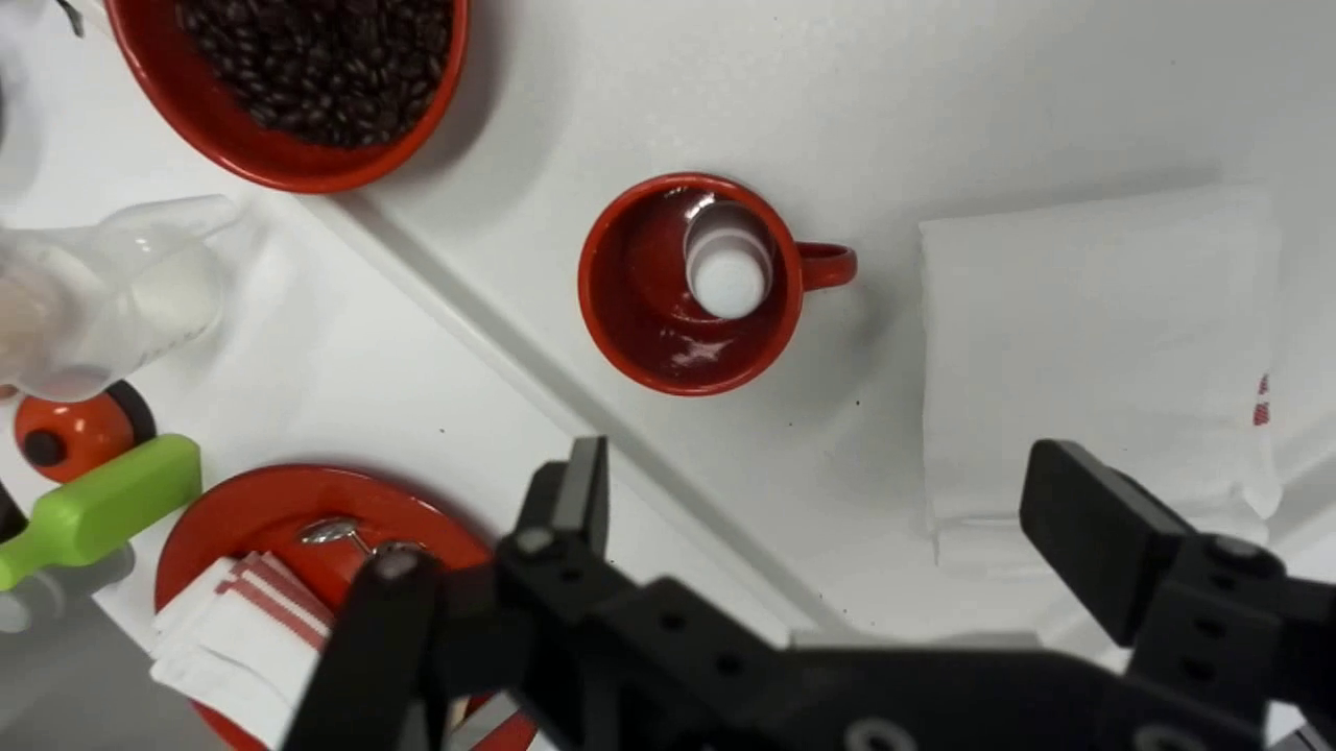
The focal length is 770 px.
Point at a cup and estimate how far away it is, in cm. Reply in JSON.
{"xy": [693, 353], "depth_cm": 36.2}
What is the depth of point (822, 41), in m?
0.339
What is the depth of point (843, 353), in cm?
38.6
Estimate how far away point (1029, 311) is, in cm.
33.9
